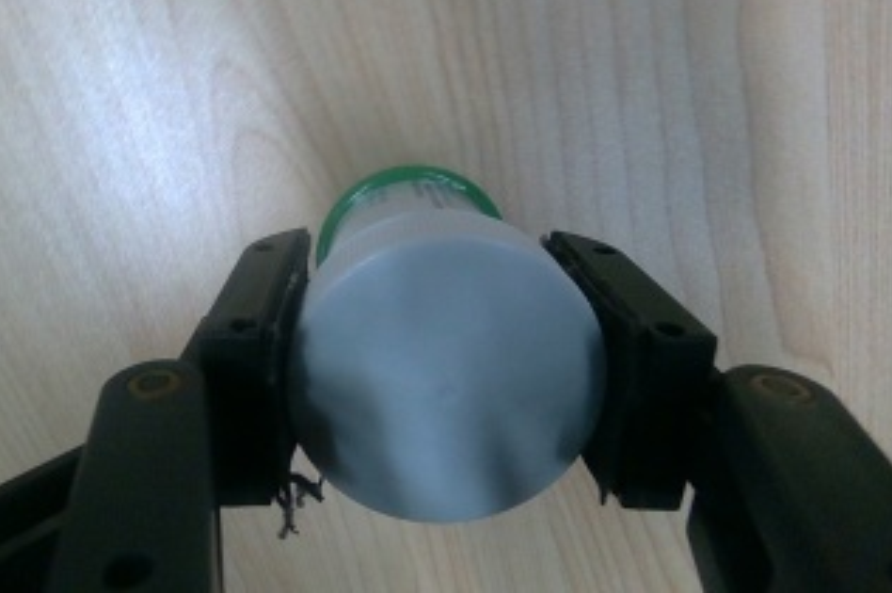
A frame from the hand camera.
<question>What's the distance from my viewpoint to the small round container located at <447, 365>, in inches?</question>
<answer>3.0 in</answer>
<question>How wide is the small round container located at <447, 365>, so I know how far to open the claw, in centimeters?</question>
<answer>4.0 cm</answer>
